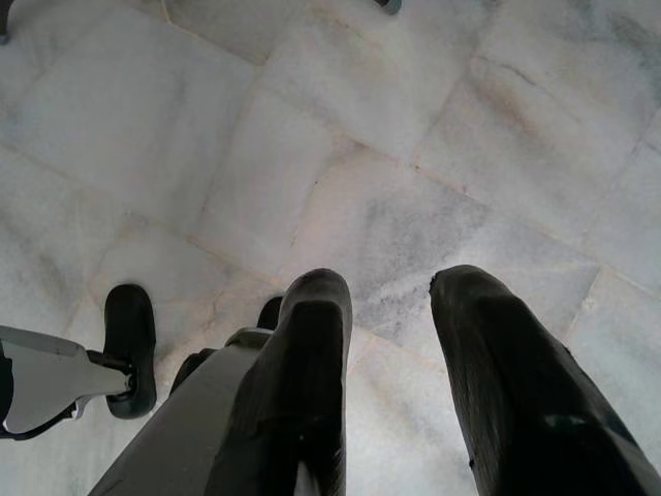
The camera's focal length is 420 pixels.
the surface at column 279, row 29 ↔ the surface at column 155, row 313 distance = 19.6 inches
the surface at column 474, row 34 depth from viewpoint = 26.4 inches
distance from camera to the surface at column 261, row 228 = 26.1 inches
